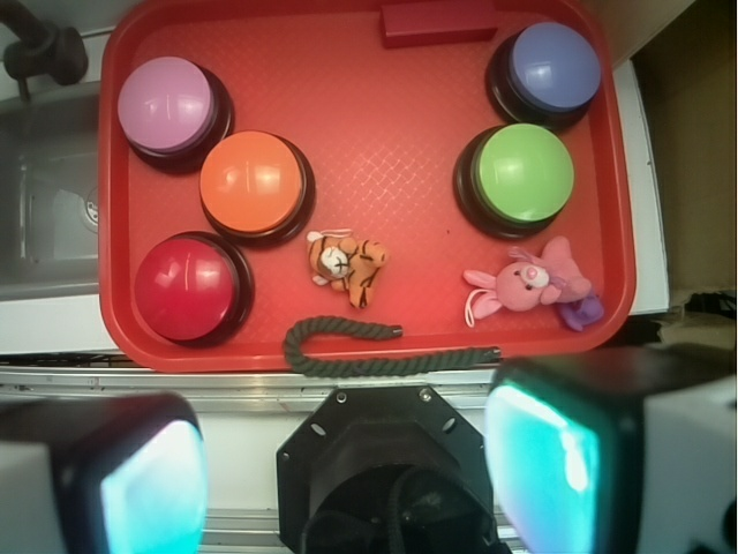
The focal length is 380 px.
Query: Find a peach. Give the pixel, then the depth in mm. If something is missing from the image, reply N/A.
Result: N/A
Query: Point to a tiger. If something is missing from the image, reply N/A.
Result: (347, 263)
Query: Point to an orange button. If something is missing from the image, reply N/A.
Result: (250, 181)
